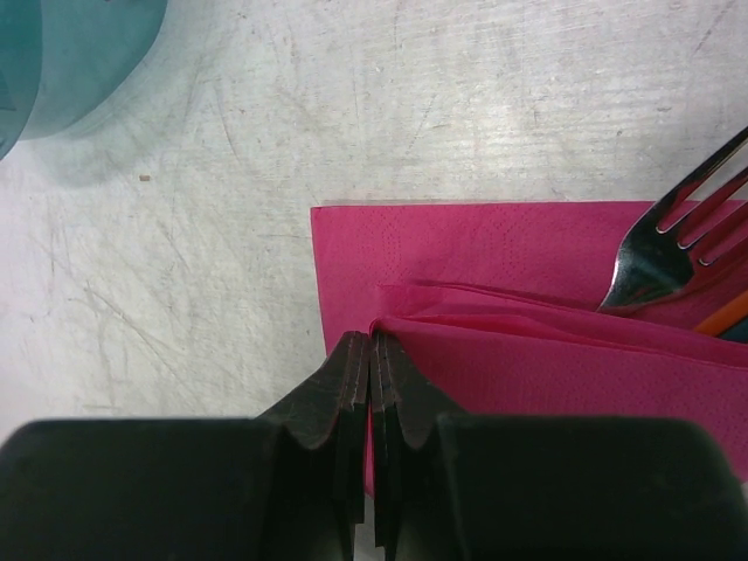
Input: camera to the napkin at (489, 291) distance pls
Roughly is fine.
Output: The napkin at (489, 291) lies at roughly 0.16 meters from the camera.
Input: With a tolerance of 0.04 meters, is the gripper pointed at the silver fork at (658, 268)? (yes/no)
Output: no
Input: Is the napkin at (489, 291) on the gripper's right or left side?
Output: To line up with the napkin at (489, 291), the gripper must shift right.
